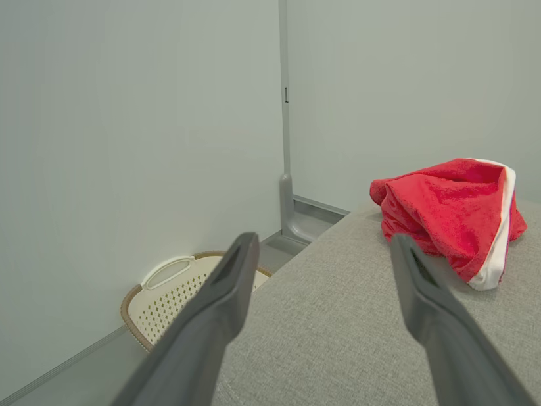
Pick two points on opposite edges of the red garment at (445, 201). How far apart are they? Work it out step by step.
Physical size ≈ 12.8 cm
Endpoints: (399, 176), (513, 239)
Size in the image = √((513 − 399)² + (239 − 176)²) = 130 px
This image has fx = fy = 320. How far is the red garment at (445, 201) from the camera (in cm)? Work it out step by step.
Distance from the camera = focal length × physical size ÷ size in the image = 320 × 12.8 ÷ 130 = 31.5 cm
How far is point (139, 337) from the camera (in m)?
0.48
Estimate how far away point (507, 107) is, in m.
0.70
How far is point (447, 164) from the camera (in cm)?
35.8
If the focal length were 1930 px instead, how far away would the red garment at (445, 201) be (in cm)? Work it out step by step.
Distance from the camera = focal length × physical size ÷ size in the image = 1930 × 12.8 ÷ 130 = 190.0 cm
